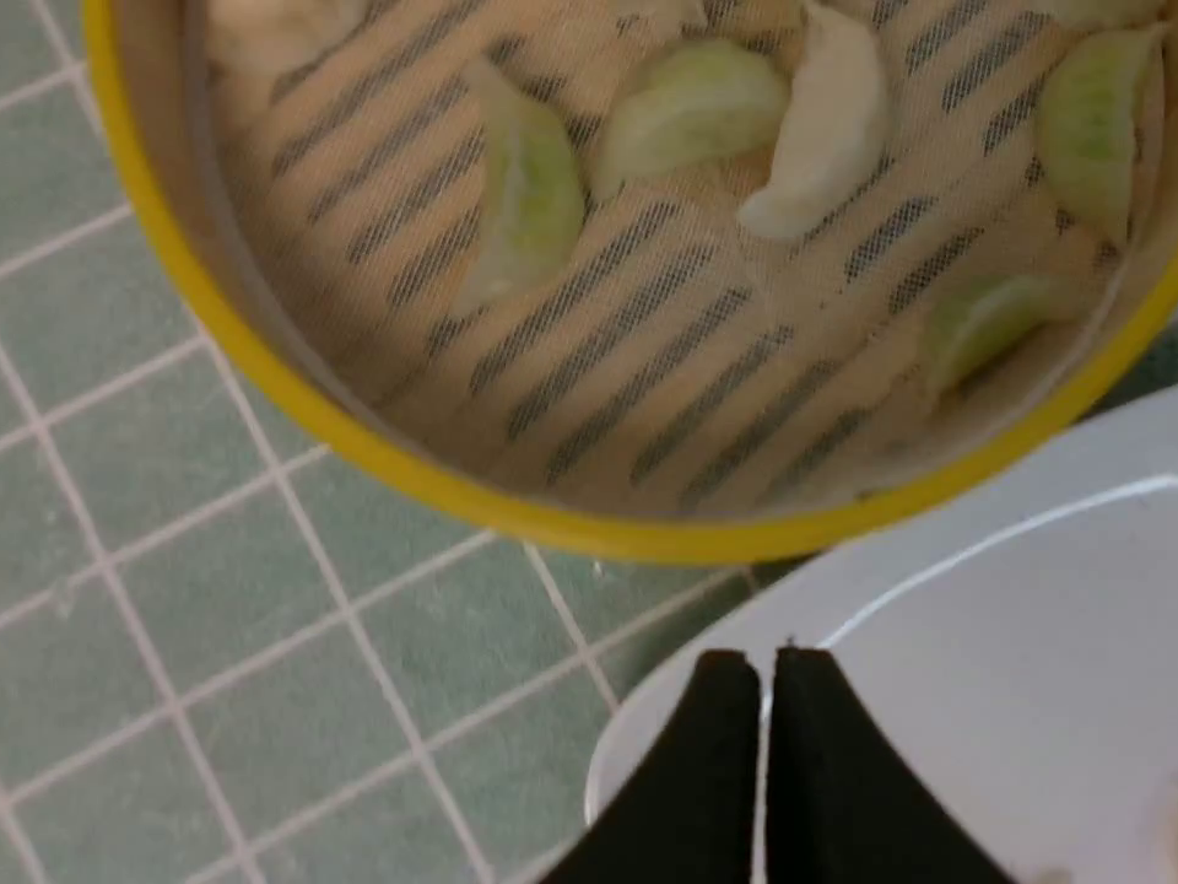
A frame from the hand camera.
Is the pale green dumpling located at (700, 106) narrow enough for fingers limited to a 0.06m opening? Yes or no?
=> yes
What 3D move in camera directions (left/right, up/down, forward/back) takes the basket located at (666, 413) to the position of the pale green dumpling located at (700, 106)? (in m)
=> right by 0.008m, then up by 0.070m, then back by 0.012m
